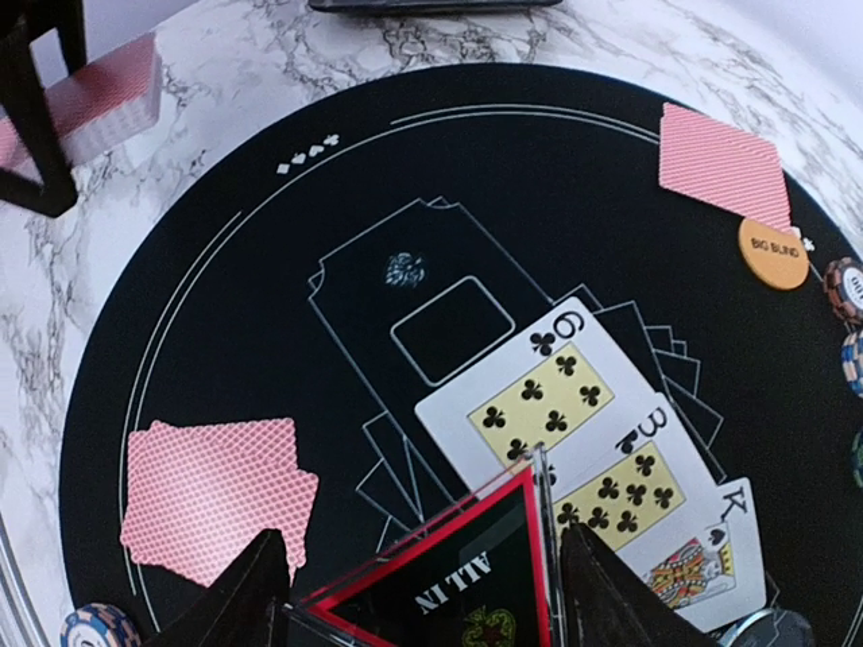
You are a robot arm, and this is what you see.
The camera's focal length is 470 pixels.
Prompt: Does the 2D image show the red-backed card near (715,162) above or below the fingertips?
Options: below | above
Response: above

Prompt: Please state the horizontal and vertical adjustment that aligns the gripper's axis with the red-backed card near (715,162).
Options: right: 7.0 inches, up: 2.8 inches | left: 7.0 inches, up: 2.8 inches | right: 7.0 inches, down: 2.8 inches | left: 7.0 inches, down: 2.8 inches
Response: right: 7.0 inches, up: 2.8 inches

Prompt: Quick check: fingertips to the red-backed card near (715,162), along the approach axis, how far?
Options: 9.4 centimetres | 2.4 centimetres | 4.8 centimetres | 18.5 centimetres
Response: 18.5 centimetres

